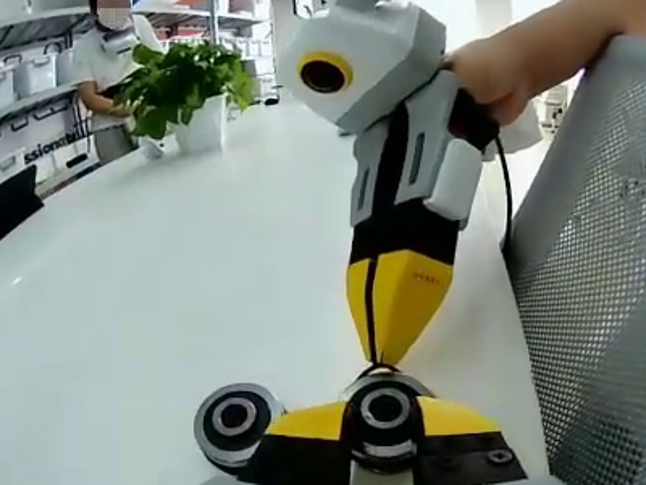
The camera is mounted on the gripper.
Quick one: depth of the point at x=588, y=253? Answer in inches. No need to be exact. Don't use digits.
six inches

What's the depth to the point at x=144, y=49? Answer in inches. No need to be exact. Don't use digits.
twenty-six inches

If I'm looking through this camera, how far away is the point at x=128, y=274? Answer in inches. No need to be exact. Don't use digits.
twelve inches

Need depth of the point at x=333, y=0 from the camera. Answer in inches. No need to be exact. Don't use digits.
five inches

